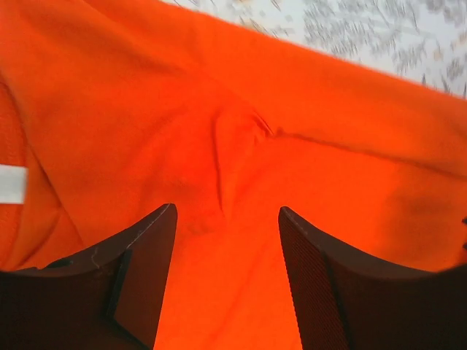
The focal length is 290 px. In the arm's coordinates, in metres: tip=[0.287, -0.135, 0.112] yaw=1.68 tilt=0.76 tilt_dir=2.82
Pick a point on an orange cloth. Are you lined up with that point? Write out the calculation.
Orange cloth: at (147, 103)
Spot straight below the gripper: (185, 179)
Gap right in the image ≈ -0.028 m
Gap up in the image ≈ 0.058 m
Image right, in the arm's axes = (cos(yaw), sin(yaw)) = (cos(1.68), sin(1.68)) = (-0.109, 0.994)
Image up, in the arm's axes = (-sin(yaw), cos(yaw)) = (-0.994, -0.109)
Move = gap right × image right + gap up × image up = -0.028 × (-0.109, 0.994) + 0.058 × (-0.994, -0.109) = (-0.055, -0.034) m
Target = tip + move = (0.287, -0.135) + (-0.055, -0.034) = (0.232, -0.169) m
Distance to move = √((-0.055)² + (-0.034)²) = 0.065 m
Lined up (within 0.02 m)? 0.065 ≥ 0.02, so no
